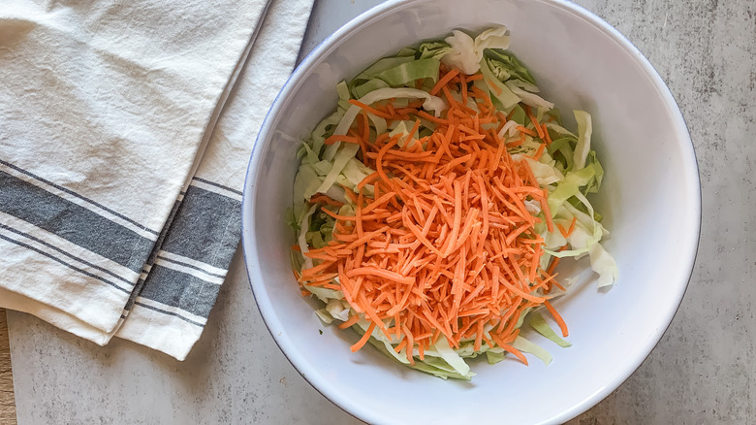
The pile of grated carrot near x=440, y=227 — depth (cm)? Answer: 46.5
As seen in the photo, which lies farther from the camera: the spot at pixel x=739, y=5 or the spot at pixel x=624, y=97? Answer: spot at pixel x=739, y=5
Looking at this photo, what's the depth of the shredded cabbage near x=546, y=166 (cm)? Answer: 48.8
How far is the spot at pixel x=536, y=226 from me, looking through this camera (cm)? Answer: 48.6
